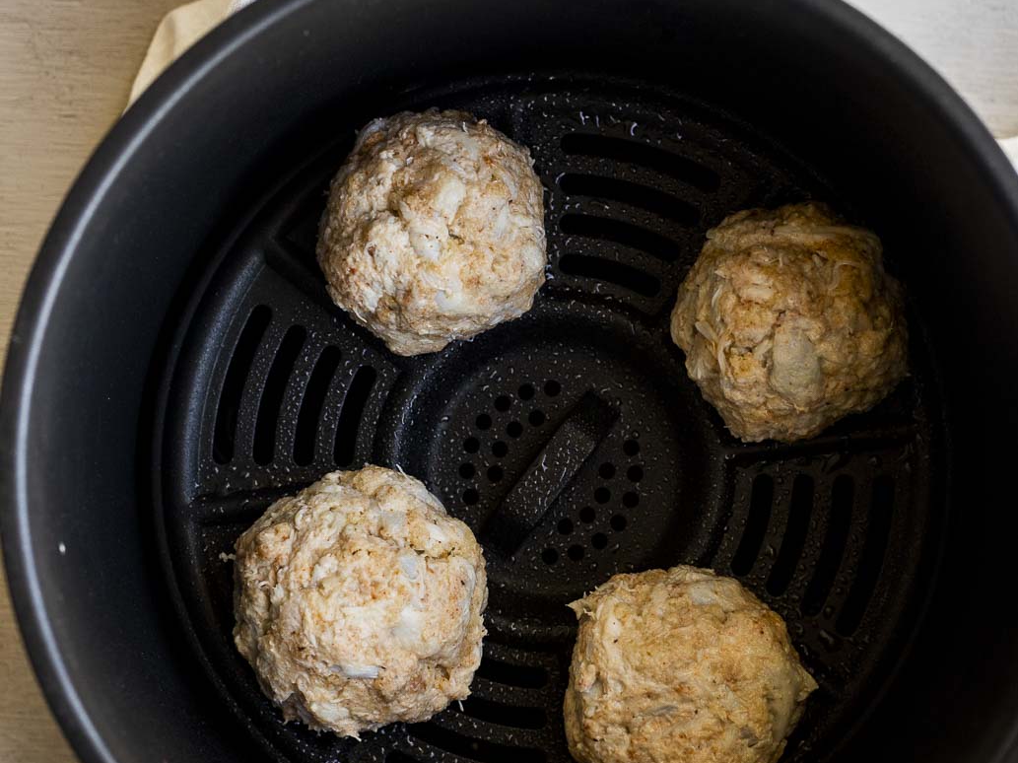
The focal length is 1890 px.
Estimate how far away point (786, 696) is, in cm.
44.5
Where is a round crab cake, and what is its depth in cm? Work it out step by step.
Position in the image: (359, 603)
Opposite edges: (336, 473), (381, 725)
Size in pixels = sqrt((381 - 336)^2 + (725 - 473)^2) = 256 px
True size: about 5.9 cm
Depth = focal length * true size / size in pixels = 1890 * 5.9 / 256 = 43.6 cm
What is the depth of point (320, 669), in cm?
43.3
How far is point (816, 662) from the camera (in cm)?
46.4
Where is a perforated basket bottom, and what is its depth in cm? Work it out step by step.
Position in the image: (499, 425)
Opposite edges: (212, 275), (883, 678)
Size in pixels = sqrt((883 - 212)^2 + (678 - 275)^2) = 783 px
True size: about 19.5 cm
Depth = focal length * true size / size in pixels = 1890 * 19.5 / 783 = 47.1 cm
